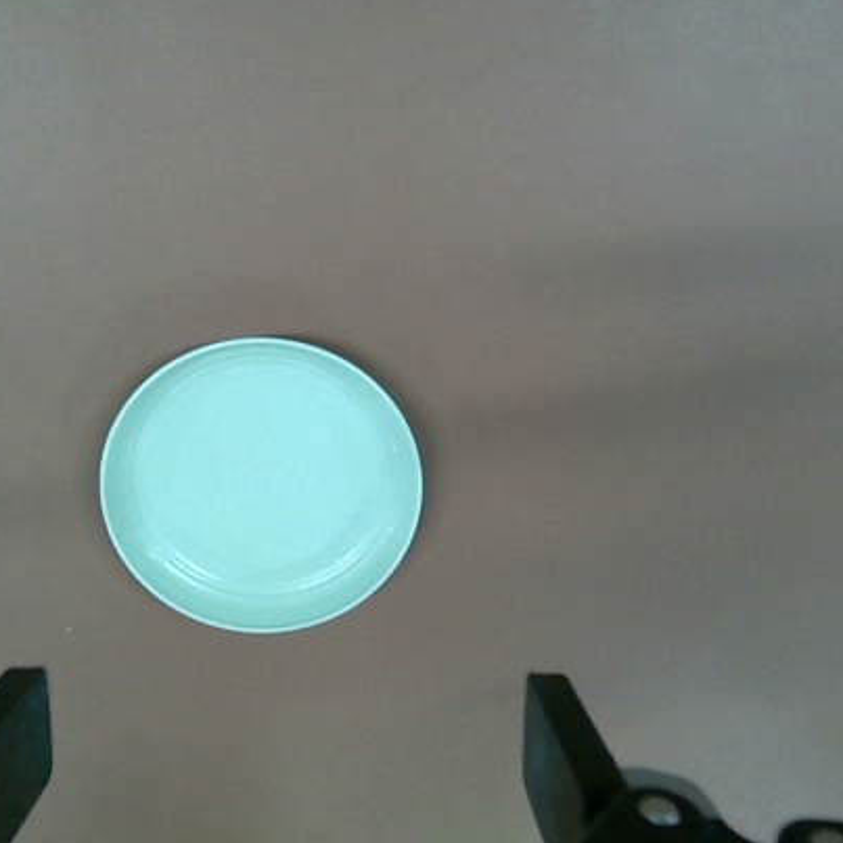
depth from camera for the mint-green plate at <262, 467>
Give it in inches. 20.4 inches.
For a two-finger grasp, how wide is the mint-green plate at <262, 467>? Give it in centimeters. 19.8 centimeters.
